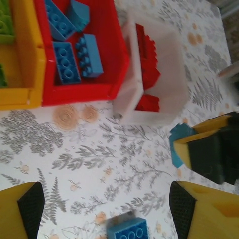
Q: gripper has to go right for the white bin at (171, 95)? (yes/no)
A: Yes
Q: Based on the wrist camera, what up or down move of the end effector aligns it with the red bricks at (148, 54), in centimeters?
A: up by 2.7
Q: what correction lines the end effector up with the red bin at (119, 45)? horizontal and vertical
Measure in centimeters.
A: right by 2.0 and up by 4.7
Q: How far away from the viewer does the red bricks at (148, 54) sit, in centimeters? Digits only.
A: 33.5
